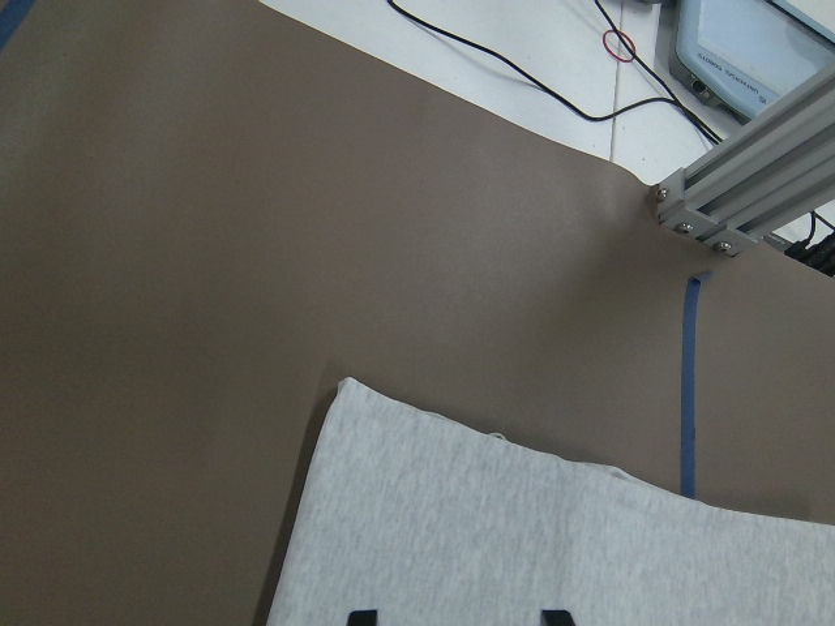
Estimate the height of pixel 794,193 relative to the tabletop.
7.1 centimeters
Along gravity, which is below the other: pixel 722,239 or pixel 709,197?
pixel 722,239
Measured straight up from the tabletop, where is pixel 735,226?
2.9 centimeters
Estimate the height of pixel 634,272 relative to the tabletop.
0.0 centimeters
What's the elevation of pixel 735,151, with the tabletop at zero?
6.5 centimeters
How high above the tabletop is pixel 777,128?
9.6 centimeters
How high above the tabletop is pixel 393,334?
0.0 centimeters
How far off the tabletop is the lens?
26.6 centimeters
